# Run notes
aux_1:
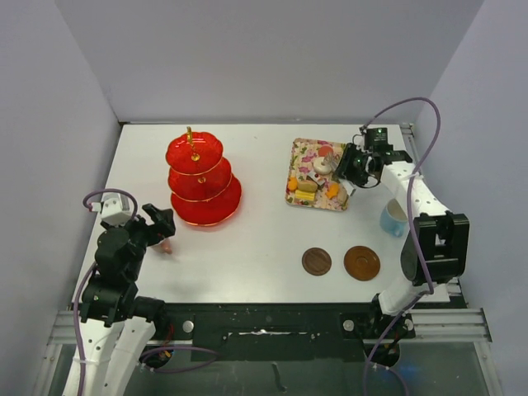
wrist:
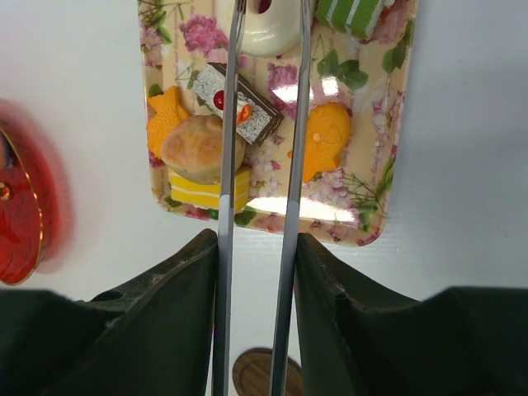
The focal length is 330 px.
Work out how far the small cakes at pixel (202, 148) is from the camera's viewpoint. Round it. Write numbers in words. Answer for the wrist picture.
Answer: twenty-three centimetres
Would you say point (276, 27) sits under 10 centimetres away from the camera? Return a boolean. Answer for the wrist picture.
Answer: false
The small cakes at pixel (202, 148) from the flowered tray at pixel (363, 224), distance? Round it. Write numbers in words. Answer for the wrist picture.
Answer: fourteen centimetres
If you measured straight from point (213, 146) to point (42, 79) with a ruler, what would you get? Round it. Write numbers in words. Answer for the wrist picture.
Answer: twenty-six centimetres
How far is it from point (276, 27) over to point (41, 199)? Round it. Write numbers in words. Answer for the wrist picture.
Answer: thirty-two centimetres
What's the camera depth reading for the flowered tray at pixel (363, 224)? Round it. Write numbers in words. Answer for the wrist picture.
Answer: twenty-six centimetres
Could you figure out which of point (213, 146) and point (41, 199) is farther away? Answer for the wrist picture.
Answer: point (41, 199)
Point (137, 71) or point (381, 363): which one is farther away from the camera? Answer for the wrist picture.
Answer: point (137, 71)
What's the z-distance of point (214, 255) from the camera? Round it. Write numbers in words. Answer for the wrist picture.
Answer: twelve centimetres
